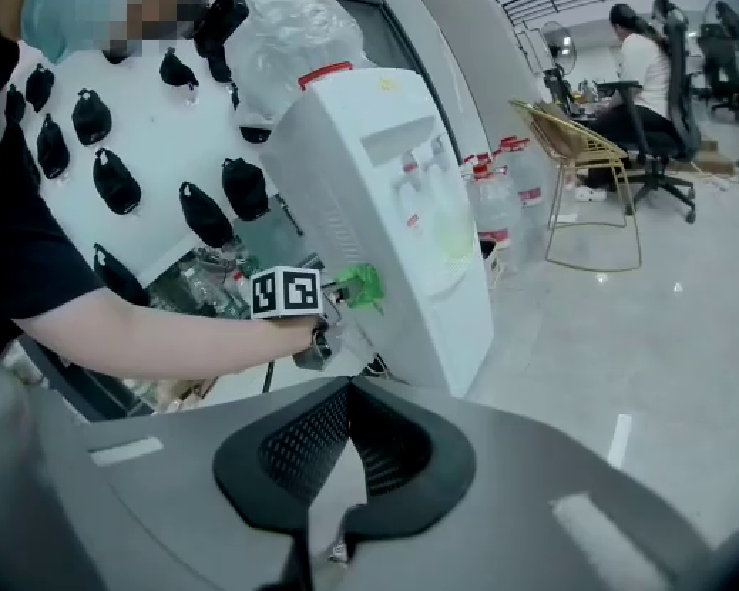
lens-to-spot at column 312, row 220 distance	42.3 centimeters.
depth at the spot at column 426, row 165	34.1 centimeters.
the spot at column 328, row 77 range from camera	19.4 centimeters.
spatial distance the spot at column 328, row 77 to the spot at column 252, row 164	63.7 centimeters.
